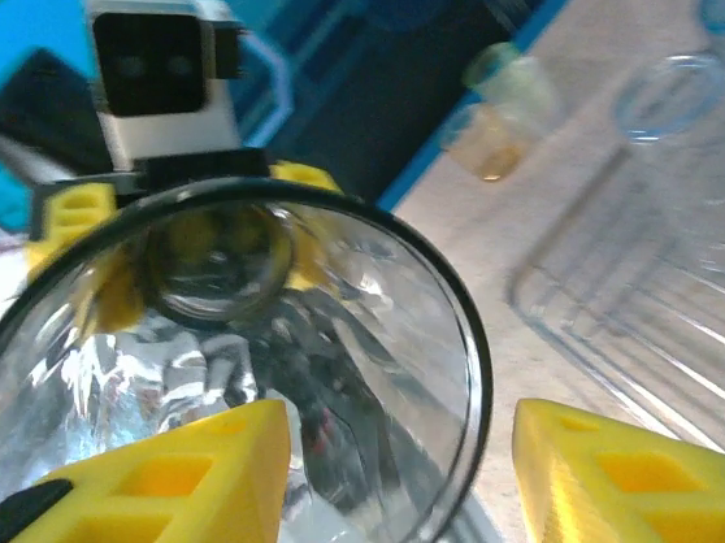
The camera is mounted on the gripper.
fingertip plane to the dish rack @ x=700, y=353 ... 21.6 cm.
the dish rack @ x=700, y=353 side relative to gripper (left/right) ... Right.
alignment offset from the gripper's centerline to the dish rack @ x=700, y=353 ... Right 21.5 cm, down 16.0 cm.
